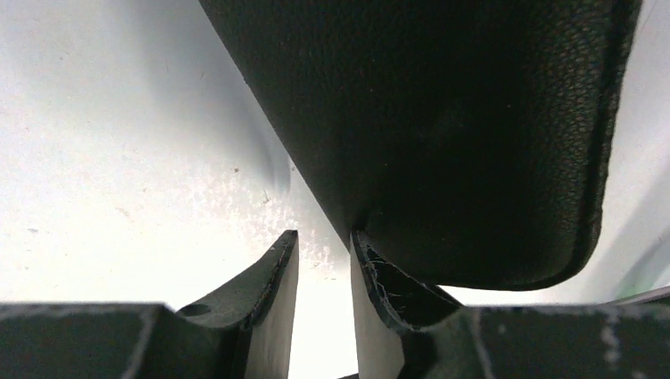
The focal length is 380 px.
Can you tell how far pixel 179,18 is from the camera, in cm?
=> 10.8
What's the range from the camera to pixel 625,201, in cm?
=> 25.3
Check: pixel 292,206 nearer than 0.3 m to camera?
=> yep
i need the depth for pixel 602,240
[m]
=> 0.276
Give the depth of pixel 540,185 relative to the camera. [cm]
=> 11.7
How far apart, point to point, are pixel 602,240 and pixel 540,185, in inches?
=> 8.3
